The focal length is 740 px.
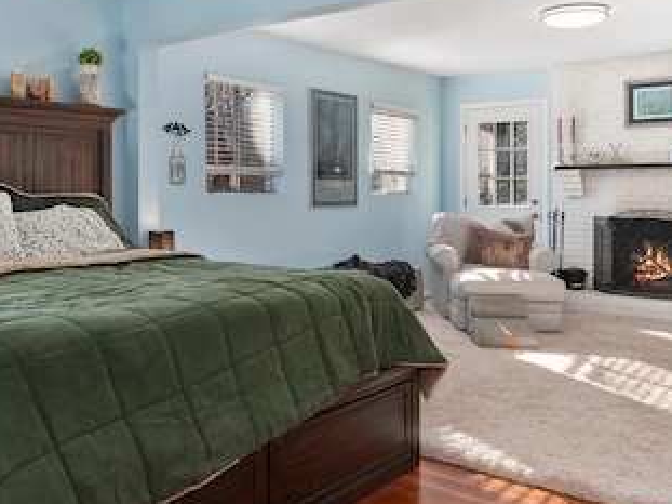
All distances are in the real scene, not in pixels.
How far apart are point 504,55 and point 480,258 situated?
1.92 metres

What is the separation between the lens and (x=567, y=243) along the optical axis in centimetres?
764

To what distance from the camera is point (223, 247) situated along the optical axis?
5.51 metres

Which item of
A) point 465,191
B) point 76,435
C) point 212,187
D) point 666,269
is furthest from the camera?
point 465,191

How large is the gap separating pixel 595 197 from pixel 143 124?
4.62m

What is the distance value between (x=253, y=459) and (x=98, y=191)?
251cm

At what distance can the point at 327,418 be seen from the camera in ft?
9.06

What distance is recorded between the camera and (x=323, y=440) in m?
2.75

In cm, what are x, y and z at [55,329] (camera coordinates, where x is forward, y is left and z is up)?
(188, 73, -20)

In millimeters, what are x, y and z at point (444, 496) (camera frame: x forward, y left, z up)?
(3044, -401, -931)

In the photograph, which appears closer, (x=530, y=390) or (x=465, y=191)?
(x=530, y=390)

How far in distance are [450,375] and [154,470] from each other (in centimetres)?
295

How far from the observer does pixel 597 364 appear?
5.06 m

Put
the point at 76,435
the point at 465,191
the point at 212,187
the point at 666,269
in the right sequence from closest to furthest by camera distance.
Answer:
the point at 76,435, the point at 212,187, the point at 666,269, the point at 465,191

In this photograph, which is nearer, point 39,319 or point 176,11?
point 39,319

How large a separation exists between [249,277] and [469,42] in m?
4.23

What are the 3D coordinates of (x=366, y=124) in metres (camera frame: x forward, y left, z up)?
(7.08, -0.27, 1.23)

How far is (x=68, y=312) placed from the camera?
2.09m

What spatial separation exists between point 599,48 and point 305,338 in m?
5.22

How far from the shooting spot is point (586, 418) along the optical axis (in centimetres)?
393

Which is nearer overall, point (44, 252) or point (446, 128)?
point (44, 252)

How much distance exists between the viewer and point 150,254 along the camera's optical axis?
3.59 metres

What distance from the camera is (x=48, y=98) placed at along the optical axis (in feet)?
13.3
